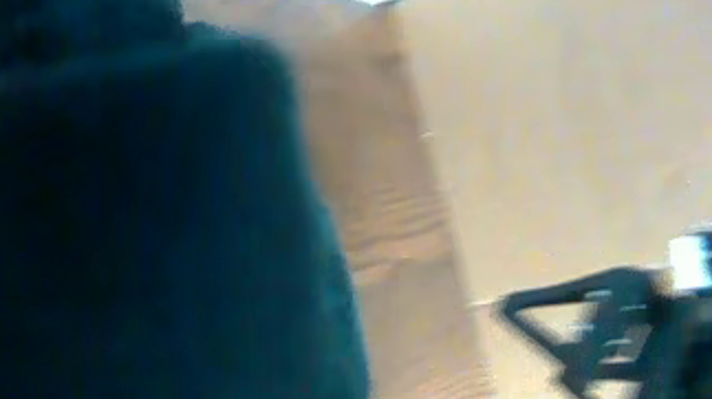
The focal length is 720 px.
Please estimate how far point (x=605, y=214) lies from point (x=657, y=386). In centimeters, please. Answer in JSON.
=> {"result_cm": 49.3}
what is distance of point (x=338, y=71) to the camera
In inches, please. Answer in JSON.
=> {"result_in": 33.0}
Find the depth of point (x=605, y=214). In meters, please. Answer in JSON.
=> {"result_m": 0.854}
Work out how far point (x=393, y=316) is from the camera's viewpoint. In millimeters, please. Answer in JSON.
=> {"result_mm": 790}
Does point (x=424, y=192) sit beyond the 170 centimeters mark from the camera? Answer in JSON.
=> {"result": false}
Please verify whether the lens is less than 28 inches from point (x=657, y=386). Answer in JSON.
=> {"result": true}
